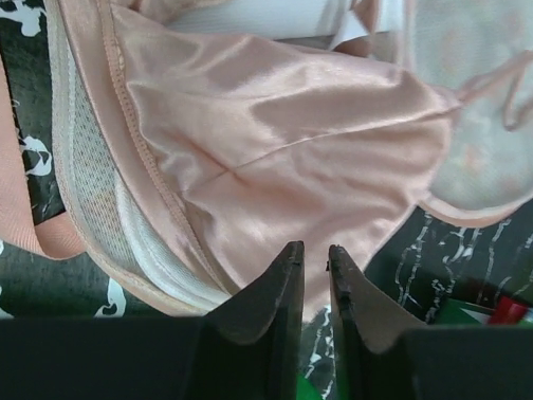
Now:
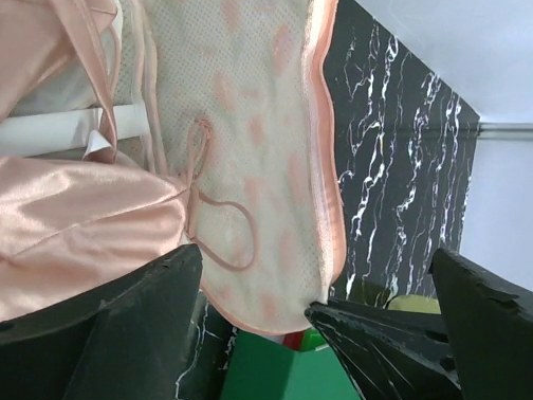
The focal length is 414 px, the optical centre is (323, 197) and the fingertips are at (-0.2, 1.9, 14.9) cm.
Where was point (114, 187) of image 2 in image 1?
[365, 92]
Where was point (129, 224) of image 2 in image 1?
[372, 146]
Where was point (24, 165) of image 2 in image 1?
[267, 49]
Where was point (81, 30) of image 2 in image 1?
out of view
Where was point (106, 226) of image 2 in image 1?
[343, 145]
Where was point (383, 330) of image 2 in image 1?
out of view
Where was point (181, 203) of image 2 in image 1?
[448, 126]
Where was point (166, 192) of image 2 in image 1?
[429, 106]
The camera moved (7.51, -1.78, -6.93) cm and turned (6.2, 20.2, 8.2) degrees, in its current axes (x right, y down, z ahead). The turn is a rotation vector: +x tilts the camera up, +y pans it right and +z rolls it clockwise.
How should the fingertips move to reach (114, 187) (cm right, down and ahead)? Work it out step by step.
In image 1: (365, 92)
Lens distortion: small
Corrected for the turn = (365, 92) rotated by (-6.2, -20.2, -8.2) degrees = (205, 142)
Disparity in x = 205 − 114 = 91 px
Pixels from centre = 205 − 323 = -118 px
Depth = (focal length × move right − pixels from centre × move ahead) / disparity = (414 × 7.51 − (-118) × (-6.93)) / 91 = (3109.14 − 817.74) / 91 = 2291.4 / 91 = 25.2 cm
Right of the camera = (x − centre x) × depth / focal length = (114 − 323) × 25.2 / 414 = -12.7 cm
Down from the camera = (y − centre y) × depth / focal length = (187 − 197) × 25.2 / 414 = -0.6 cm
Offset = (right, down, depth) − fingertips = (-12.7, -0.6, 25.2) − (-0.2, 1.9, 14.9) = (-12.5, -2.5, 10.3) cm
Is that point where the fingertips would close? no
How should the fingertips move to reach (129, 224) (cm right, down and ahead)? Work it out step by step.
In image 1: (372, 146)
Lens distortion: small
Corrected for the turn = (372, 146) rotated by (-6.2, -20.2, -8.2) degrees = (220, 195)
Disparity in x = 220 − 129 = 91 px
Pixels from centre = 220 − 323 = -103 px
Depth = (focal length × move right − pixels from centre × move ahead) / disparity = (414 × 7.51 − (-103) × (-6.93)) / 91 = (3109.14 − 713.79) / 91 = 2395.35 / 91 = 26.3 cm
Right of the camera ≈ -12.5 cm
Down from the camera ≈ 1.8 cm
Offset = (right, down, depth) − fingertips = (-12.5, 1.8, 26.3) − (-0.2, 1.9, 14.9) = (-12.3, -0.1, 11.4) cm
Is that point where the fingertips would close? no
